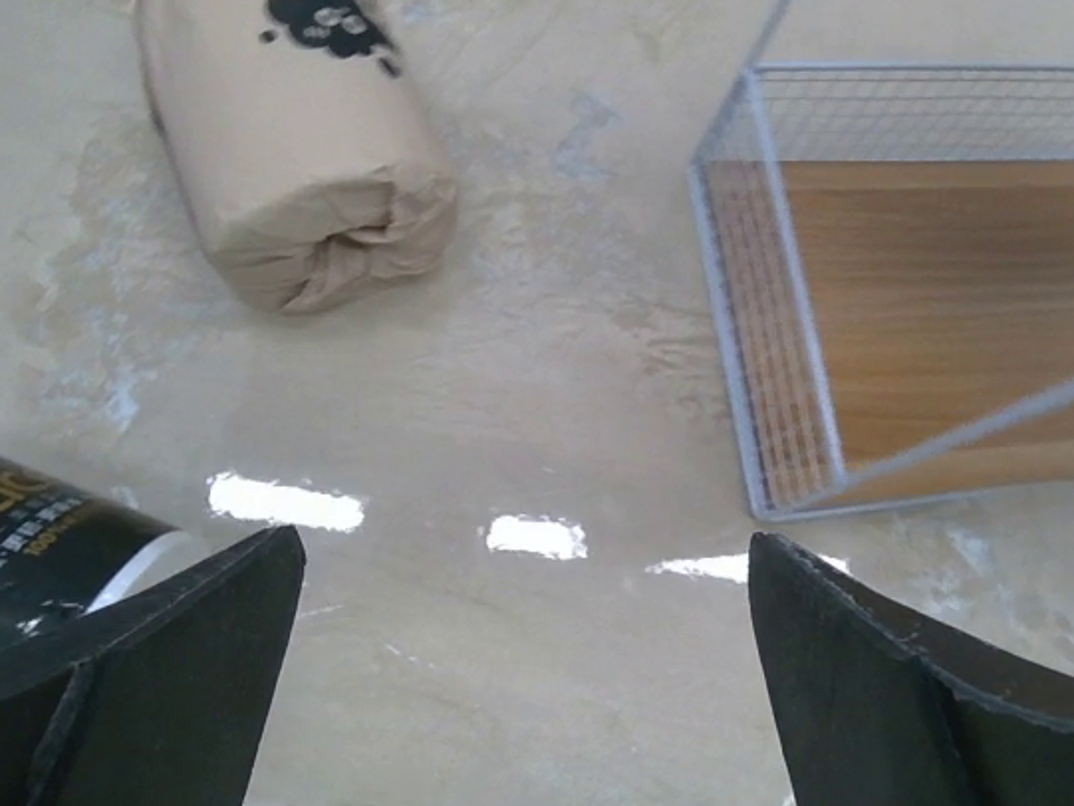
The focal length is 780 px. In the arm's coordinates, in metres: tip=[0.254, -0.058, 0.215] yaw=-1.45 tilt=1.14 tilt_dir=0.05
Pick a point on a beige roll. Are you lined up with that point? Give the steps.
Beige roll: at (310, 165)
Spot straight below the gripper: (471, 609)
Gap right in the image ≈ -0.067 m
Gap up in the image ≈ 0.151 m
Image right, in the arm's axes = (cos(yaw), sin(yaw)) = (cos(-1.45), sin(-1.45)) = (0.121, -0.993)
Image up, in the arm's axes = (-sin(yaw), cos(yaw)) = (0.993, 0.121)
Move = gap right × image right + gap up × image up = -0.067 × (0.121, -0.993) + 0.151 × (0.993, 0.121) = (0.142, 0.085) m
Target = tip + move = (0.254, -0.058) + (0.142, 0.085) = (0.396, 0.027) m
Length of the move = √(0.142² + 0.085²) = 0.165 m
Lined up (within 0.02 m)? 0.165 ≥ 0.02, so no
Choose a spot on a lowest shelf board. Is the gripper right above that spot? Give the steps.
Lowest shelf board: at (973, 286)
Spot straight below the gripper: (471, 609)
Gap right in the image ≈ 0.268 m
Gap up in the image ≈ 0.172 m
Image right, in the arm's axes = (cos(yaw), sin(yaw)) = (cos(-1.45), sin(-1.45)) = (0.121, -0.993)
Image up, in the arm's axes = (-sin(yaw), cos(yaw)) = (0.993, 0.121)
Move = gap right × image right + gap up × image up = 0.268 × (0.121, -0.993) + 0.172 × (0.993, 0.121) = (0.203, -0.245) m
Target = tip + move = (0.254, -0.058) + (0.203, -0.245) = (0.457, -0.303) m
Length of the move = √(0.203² + (-0.245)²) = 0.318 m
Lined up (within 0.02 m)? 0.318 ≥ 0.02, so no
